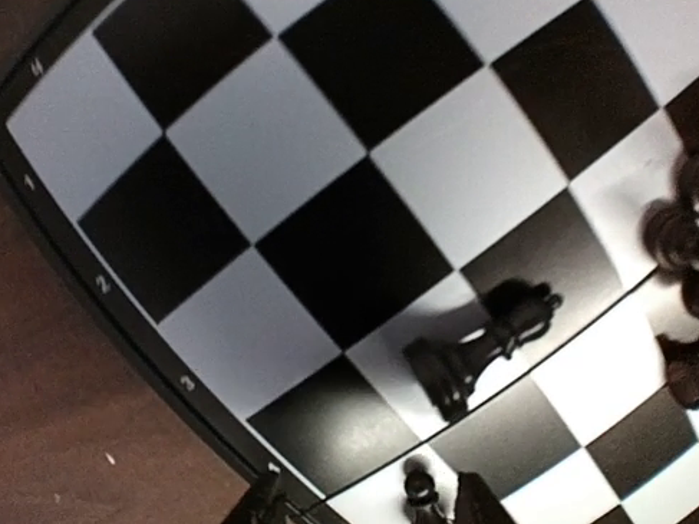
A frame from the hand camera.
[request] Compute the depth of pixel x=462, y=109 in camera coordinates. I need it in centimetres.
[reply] 9.5 cm from the camera.
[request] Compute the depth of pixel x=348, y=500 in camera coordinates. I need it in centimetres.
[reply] 12.1 cm from the camera.
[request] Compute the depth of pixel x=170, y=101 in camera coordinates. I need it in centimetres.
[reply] 9.6 cm from the camera.
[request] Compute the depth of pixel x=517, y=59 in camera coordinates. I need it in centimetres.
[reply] 9.2 cm from the camera.
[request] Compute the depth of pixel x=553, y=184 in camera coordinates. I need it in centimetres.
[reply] 9.9 cm from the camera.
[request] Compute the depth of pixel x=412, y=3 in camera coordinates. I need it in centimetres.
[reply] 9.0 cm from the camera.
